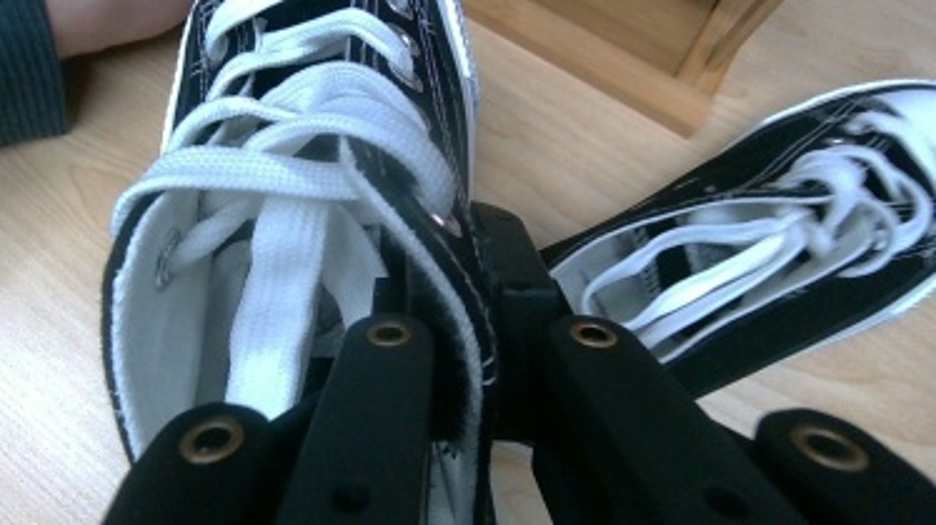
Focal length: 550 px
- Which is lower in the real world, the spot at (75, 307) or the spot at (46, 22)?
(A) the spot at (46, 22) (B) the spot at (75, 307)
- (B)
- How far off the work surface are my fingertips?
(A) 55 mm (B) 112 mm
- (B)
